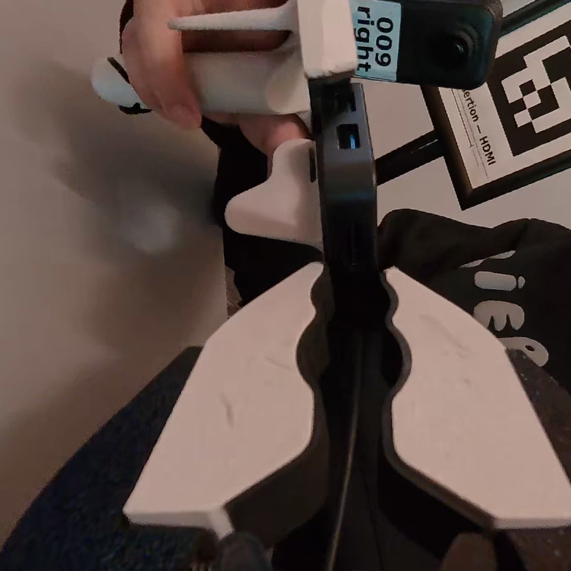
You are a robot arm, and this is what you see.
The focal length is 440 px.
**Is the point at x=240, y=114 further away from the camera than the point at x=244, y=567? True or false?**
true

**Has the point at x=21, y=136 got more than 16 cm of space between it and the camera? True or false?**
true

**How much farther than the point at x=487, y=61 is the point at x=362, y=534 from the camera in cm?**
6.3

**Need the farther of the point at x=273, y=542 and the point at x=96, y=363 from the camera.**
point at x=96, y=363

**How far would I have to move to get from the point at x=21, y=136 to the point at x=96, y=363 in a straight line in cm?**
11.3

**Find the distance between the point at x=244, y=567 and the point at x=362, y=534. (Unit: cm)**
27.7

